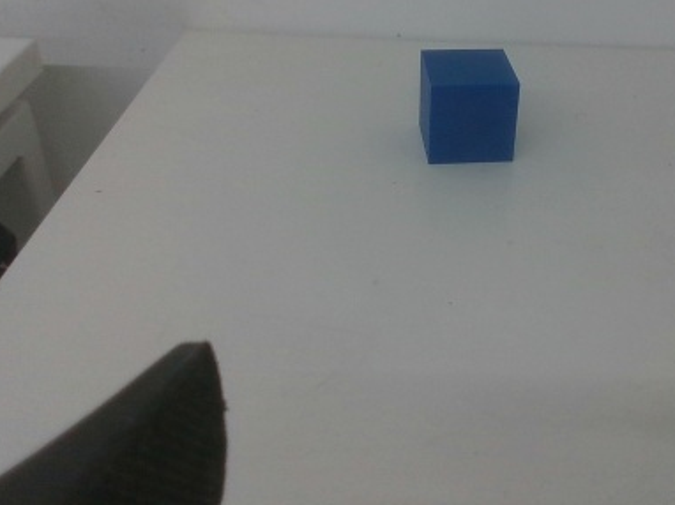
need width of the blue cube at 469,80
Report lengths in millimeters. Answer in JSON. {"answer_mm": 54}
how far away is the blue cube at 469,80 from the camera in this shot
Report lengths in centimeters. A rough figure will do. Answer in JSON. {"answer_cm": 45}
